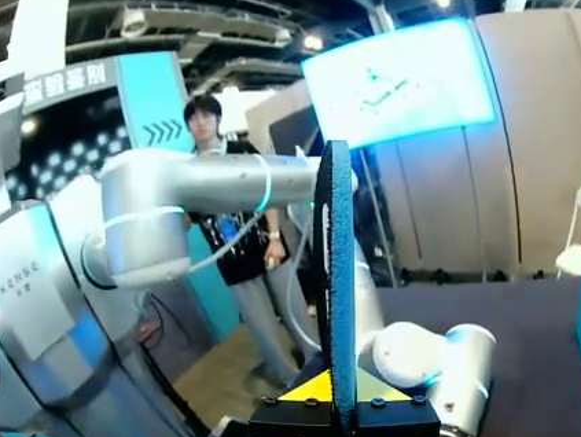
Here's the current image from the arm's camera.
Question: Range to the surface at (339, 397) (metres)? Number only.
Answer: 0.078

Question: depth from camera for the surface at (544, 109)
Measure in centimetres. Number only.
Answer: 112.4

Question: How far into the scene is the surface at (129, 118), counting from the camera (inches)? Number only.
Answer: 81.8

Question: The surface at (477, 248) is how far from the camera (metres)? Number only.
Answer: 1.772

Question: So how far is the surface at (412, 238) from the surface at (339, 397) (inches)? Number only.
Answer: 89.7

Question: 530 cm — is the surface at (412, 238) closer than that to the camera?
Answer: Yes.

